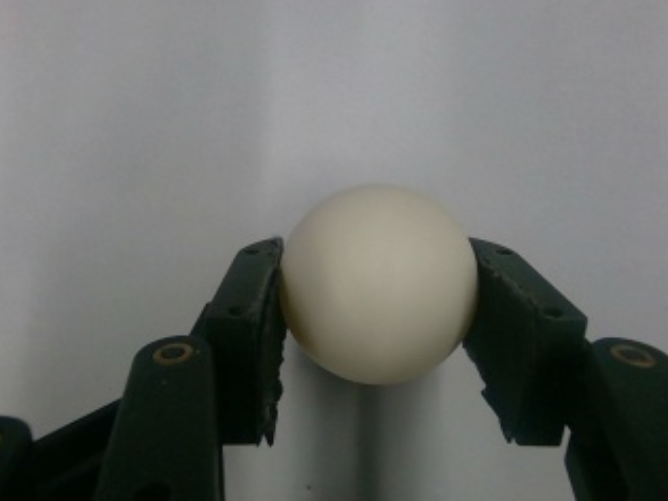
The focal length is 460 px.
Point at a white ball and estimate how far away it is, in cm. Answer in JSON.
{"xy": [378, 253], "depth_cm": 7.2}
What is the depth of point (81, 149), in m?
0.132
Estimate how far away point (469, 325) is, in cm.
8.1
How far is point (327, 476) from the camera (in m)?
0.120
